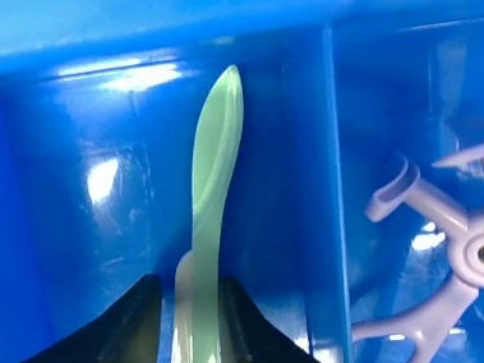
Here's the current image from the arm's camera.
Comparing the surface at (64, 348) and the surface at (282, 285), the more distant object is the surface at (282, 285).
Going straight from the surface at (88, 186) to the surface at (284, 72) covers 6.1cm.
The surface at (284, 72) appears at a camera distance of 13.1cm.
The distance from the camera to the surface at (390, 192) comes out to 12.0cm.
